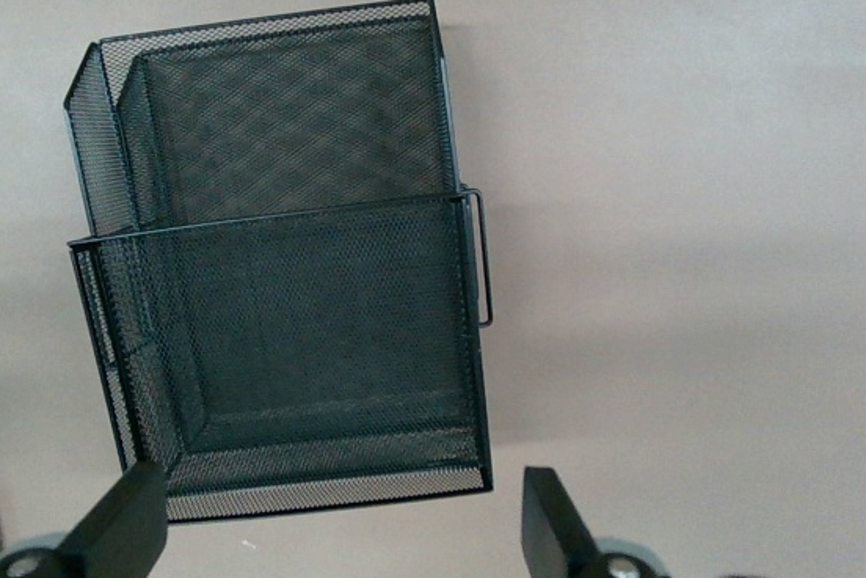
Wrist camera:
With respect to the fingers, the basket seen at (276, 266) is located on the left.
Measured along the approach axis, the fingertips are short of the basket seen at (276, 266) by 36.2 centimeters.
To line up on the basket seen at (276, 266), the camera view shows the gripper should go up.
